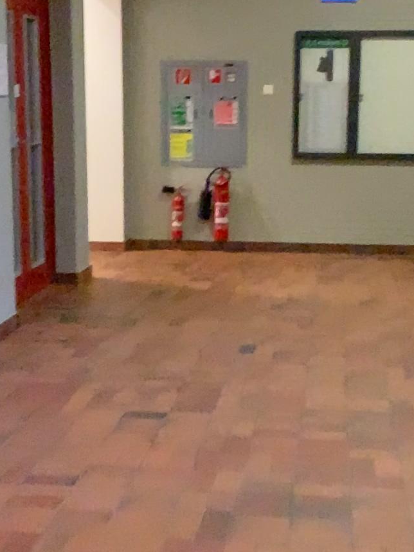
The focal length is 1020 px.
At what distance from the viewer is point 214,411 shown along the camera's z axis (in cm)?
472

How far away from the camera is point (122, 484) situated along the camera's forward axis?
384cm

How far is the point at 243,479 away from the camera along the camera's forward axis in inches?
153

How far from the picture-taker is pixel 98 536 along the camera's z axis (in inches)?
133
